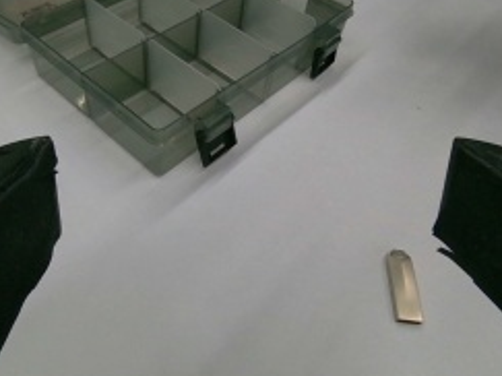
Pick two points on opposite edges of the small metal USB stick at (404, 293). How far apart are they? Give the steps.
Physical size ≈ 3.6 cm
Opposite edges: (398, 251), (409, 321)
Size in the image = √((409 − 398)² + (321 − 251)²) = 71 px
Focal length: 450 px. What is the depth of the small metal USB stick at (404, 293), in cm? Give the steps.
Distance = focal length × physical size / size in the image = 450 × 3.6 / 71 = 22.8 cm
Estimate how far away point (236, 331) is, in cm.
20.9
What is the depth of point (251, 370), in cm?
19.8
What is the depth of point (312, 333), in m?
0.21
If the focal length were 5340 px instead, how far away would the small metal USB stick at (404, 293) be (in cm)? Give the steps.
Distance = focal length × physical size / size in the image = 5340 × 3.6 / 71 = 270.8 cm
